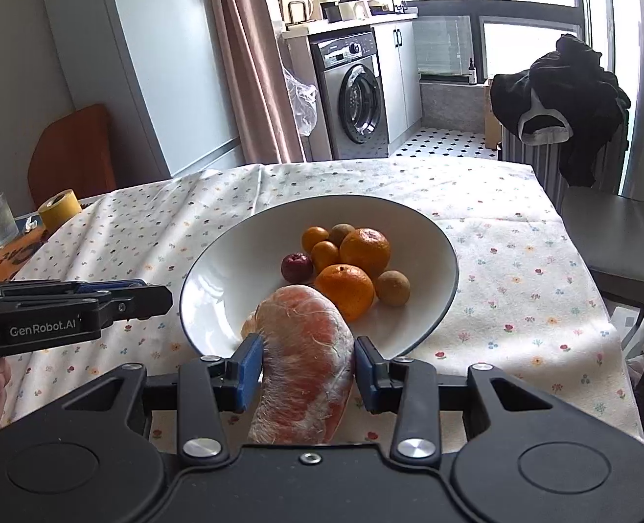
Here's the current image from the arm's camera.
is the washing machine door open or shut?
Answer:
The washing machine door is shut.
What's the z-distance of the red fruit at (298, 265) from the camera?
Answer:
Roughly 303 mm
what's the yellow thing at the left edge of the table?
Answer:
a roll of tape
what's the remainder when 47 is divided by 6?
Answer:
The remainder is 5, since 6 times 7 is 42.
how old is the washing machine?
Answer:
can't tell from the photo
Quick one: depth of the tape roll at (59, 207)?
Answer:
Roughly 519 mm
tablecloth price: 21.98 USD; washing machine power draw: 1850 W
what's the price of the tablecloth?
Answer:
21.98 USD
